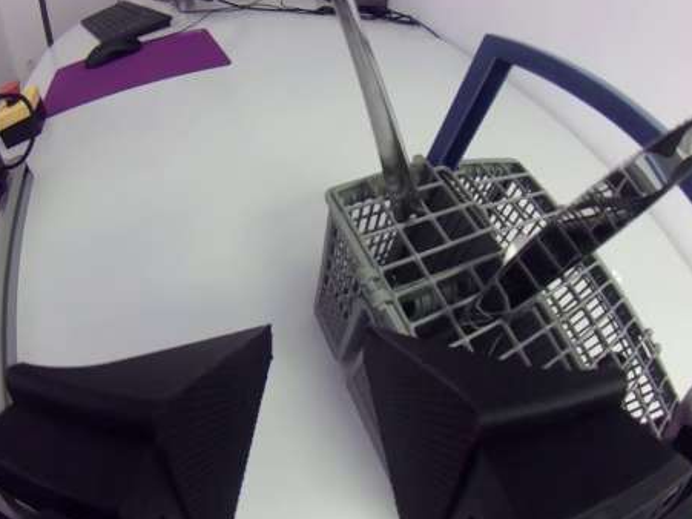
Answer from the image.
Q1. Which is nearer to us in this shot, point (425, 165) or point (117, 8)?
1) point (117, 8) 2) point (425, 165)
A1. 2

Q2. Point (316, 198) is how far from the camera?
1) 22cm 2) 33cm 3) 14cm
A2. 2

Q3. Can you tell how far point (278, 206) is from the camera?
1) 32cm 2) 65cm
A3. 1

